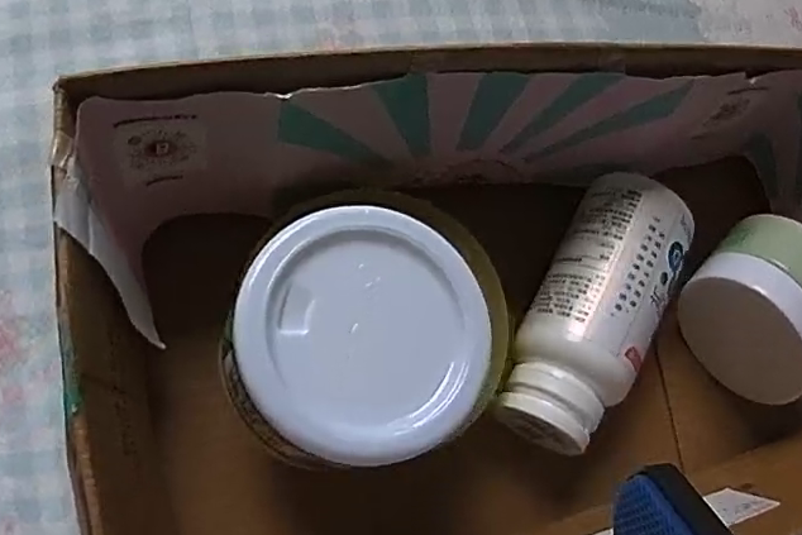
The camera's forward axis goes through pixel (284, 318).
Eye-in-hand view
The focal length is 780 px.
Q1. Can you work out the 3D position of the white lid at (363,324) relative to the camera? Please use x right, y down, z forward and give the numbers in mm.
A1. (19, 20, 198)

